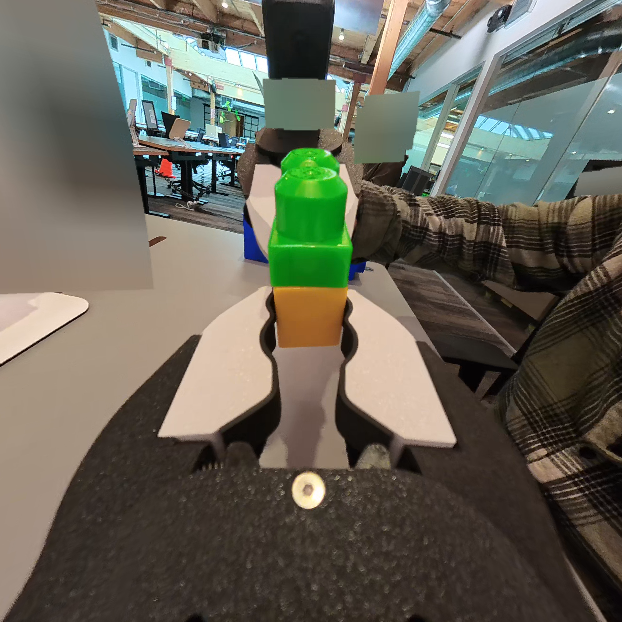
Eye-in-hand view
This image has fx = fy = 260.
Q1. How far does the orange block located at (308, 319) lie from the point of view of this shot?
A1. Roughly 12.2 cm

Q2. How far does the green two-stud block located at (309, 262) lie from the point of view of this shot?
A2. Roughly 10.0 cm

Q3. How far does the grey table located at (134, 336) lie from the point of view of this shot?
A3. Roughly 32.6 cm

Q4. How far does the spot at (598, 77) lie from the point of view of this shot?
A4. Roughly 251.1 cm

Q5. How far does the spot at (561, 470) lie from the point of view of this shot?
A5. Roughly 28.6 cm

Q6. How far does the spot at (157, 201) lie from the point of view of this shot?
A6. Roughly 368.7 cm

